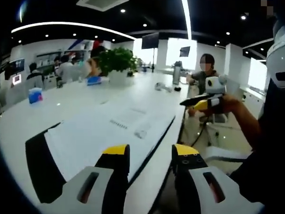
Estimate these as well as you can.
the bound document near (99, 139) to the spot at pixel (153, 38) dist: 84 inches.
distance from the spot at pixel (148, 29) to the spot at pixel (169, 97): 210 inches.
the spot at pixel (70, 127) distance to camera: 10 inches.
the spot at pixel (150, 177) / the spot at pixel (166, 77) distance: 54 inches.
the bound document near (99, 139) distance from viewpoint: 9 inches.
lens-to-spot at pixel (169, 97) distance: 22 inches.
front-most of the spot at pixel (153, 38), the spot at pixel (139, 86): The spot at pixel (139, 86).
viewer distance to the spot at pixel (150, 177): 6 inches.
